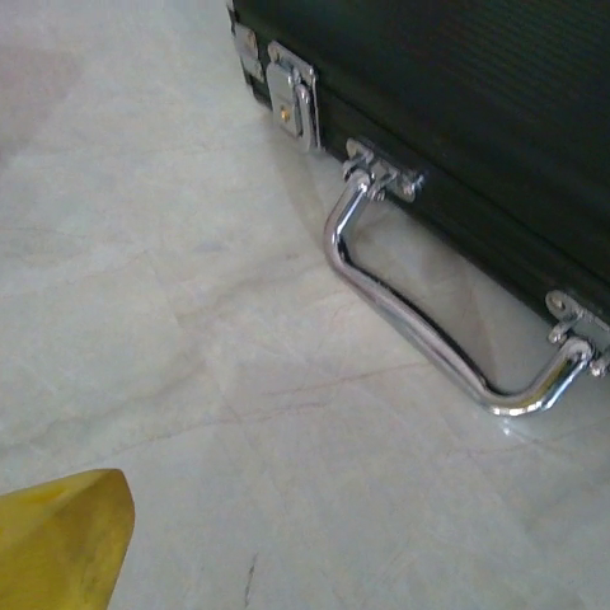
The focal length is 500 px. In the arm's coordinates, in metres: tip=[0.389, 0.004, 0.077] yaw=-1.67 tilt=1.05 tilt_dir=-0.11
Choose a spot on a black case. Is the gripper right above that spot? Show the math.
Black case: pixel (582, 115)
Where the gripper would land: (376, 548)
Error right in the picture ≈ 0.061 m
Error up in the picture ≈ 0.107 m
Picture right, in the arm's axes = (cos(yaw), sin(yaw)) = (cos(-1.67), sin(-1.67)) = (-0.099, -0.995)
Picture up, in the arm's axes = (-sin(yaw), cos(yaw)) = (0.995, -0.099)
Move = error right × picture right + error up × picture up = 0.061 × (-0.099, -0.995) + 0.107 × (0.995, -0.099) = (0.100, -0.071) m
Target = tip + move = (0.389, 0.004) + (0.100, -0.071) = (0.489, -0.067) m
Distance to move = √(0.100² + (-0.071)²) = 0.123 m
Lined up (within 0.02 m)? 0.123 ≥ 0.02, so no
